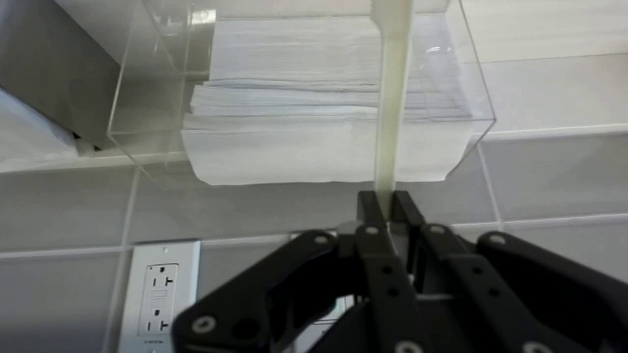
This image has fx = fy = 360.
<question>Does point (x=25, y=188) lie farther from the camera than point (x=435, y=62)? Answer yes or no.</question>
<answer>yes</answer>
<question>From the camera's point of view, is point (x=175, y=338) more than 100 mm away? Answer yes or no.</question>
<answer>no</answer>
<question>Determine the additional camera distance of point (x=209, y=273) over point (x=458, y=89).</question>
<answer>53 mm</answer>
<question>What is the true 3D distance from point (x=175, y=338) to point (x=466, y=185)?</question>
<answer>381 mm</answer>
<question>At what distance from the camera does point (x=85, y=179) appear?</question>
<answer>429 mm</answer>
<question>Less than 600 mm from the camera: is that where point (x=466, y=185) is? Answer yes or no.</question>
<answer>yes</answer>
